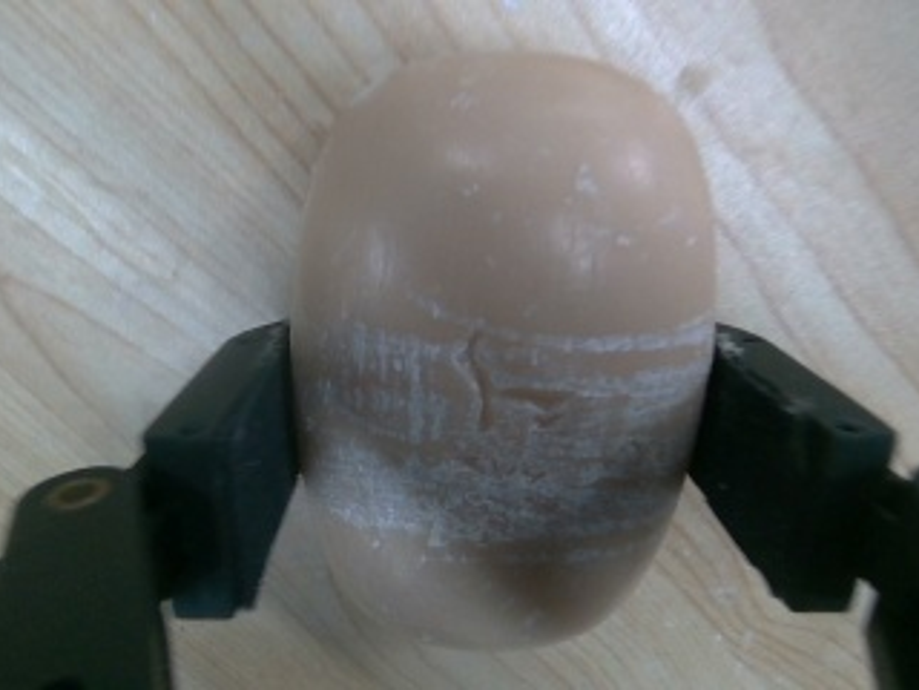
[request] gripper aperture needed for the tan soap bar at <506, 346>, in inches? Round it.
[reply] about 2 inches
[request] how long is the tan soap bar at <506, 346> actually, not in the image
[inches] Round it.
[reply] about 3 inches
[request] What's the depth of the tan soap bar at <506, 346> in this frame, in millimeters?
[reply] about 70 millimeters
